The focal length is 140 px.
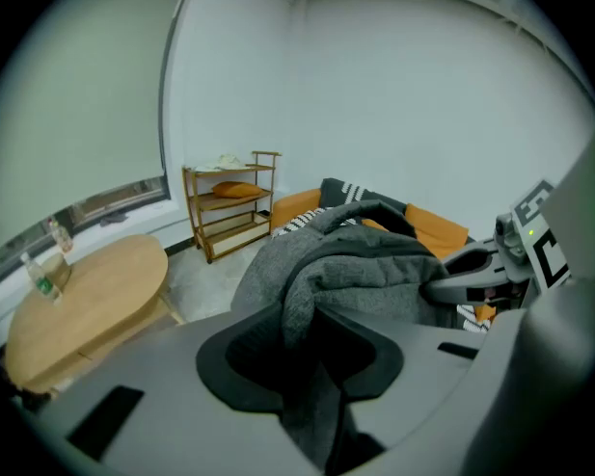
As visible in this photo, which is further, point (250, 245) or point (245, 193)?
point (250, 245)

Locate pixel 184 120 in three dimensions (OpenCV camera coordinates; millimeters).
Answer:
(-889, -909, 781)

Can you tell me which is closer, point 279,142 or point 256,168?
point 256,168

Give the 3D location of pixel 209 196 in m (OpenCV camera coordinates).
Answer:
(-0.789, -0.373, 1.173)

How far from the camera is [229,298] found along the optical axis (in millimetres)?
1011

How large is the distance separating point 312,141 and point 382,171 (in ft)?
2.625

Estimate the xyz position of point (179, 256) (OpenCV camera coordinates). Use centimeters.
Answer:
(-116.4, 19.4, 122.4)

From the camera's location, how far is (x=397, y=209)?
3.630 feet

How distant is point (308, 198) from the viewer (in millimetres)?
1256

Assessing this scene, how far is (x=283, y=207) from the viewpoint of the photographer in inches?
40.37

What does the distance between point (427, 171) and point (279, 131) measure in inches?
65.58

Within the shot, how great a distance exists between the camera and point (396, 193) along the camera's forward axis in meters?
1.141

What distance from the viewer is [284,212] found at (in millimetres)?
1058

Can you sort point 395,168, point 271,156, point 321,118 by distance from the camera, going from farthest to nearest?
1. point 271,156
2. point 321,118
3. point 395,168

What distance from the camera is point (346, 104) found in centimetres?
107.3

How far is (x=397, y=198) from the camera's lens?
45.16 inches

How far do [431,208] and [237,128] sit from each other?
1967 mm

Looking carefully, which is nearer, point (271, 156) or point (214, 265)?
point (214, 265)

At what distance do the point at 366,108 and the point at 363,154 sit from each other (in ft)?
1.506

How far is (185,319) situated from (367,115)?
2.223m

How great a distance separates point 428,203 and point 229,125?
6.422 feet

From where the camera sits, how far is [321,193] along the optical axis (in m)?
1.434

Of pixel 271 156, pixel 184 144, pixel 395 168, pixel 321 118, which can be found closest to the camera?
pixel 184 144
